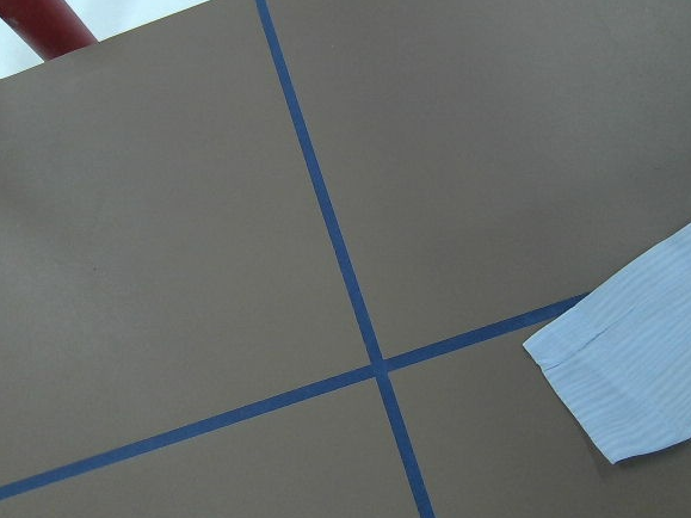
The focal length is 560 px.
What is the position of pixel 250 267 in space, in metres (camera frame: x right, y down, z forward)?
(-0.080, 0.008, 0.463)

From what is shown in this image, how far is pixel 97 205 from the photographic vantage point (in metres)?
0.502

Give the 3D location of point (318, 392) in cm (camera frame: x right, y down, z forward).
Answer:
(-2.1, 10.2, 42.4)

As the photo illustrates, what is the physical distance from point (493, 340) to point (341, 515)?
6.63 inches

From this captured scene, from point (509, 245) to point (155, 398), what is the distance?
305 millimetres

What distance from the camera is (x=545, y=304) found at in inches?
16.56

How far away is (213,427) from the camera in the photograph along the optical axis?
427 millimetres

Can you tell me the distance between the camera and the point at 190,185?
496 mm

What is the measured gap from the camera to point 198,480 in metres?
0.416

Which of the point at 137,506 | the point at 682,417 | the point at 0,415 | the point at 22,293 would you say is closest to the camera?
the point at 682,417

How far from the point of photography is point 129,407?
0.441 m

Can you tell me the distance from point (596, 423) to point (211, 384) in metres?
0.286

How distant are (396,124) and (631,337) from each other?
0.252 m

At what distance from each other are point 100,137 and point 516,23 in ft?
1.301

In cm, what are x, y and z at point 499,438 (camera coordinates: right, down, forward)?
(11.0, 12.9, 39.6)

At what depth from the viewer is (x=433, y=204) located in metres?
0.458

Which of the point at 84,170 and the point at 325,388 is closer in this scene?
the point at 325,388

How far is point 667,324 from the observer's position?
402 mm

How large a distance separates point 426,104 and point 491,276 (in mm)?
164

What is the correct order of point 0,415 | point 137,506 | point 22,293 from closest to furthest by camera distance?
point 137,506, point 0,415, point 22,293

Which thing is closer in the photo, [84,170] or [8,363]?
[8,363]

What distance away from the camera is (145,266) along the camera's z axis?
477 millimetres
